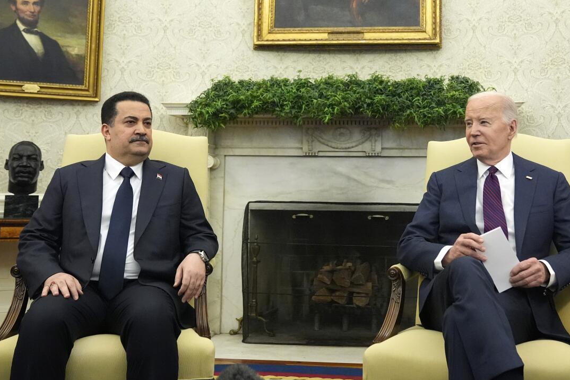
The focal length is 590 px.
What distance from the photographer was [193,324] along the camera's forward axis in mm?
2369

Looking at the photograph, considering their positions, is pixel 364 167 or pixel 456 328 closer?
pixel 456 328

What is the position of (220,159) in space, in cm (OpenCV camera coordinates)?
(-51, -24, 467)

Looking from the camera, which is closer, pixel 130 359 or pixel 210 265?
pixel 130 359

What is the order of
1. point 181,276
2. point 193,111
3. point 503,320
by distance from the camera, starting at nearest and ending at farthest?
point 503,320
point 181,276
point 193,111

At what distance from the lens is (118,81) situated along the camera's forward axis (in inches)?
188

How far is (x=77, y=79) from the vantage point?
15.3 ft

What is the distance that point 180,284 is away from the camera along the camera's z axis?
2.35 metres

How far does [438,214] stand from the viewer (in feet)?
8.41

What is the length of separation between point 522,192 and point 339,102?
193 centimetres

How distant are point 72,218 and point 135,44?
269 centimetres

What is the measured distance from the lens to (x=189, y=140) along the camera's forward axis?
2.93 metres

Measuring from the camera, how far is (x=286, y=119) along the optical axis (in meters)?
4.47

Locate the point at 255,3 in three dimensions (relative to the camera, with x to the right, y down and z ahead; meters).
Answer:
(-0.23, -1.47, 4.67)

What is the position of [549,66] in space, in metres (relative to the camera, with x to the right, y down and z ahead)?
(2.01, -0.94, 4.46)

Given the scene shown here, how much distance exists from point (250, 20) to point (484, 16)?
72.1 inches

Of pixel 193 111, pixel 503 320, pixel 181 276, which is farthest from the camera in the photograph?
pixel 193 111

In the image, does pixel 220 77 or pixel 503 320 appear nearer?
pixel 503 320

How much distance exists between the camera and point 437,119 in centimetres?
416

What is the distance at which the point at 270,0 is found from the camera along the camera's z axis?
468 cm

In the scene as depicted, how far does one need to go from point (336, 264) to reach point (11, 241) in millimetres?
2494

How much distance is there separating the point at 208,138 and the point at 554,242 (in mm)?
2735

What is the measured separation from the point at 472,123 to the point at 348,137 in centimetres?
193
